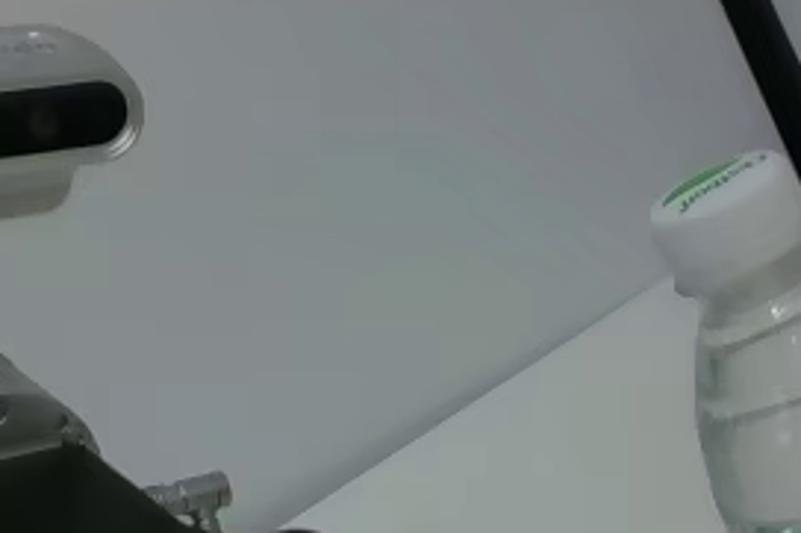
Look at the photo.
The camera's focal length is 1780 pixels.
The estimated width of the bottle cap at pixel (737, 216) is 31 mm.
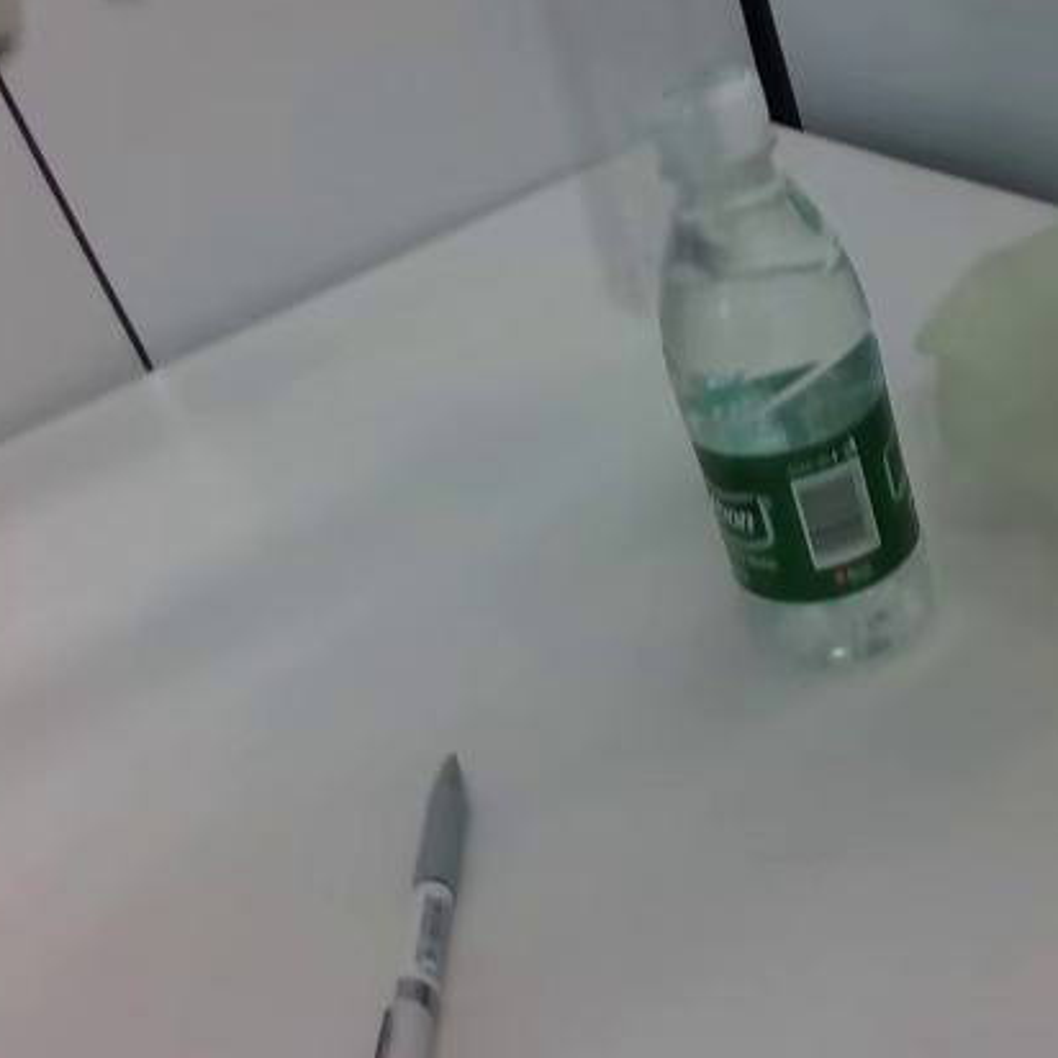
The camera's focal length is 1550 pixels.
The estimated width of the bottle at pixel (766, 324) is 57 mm.
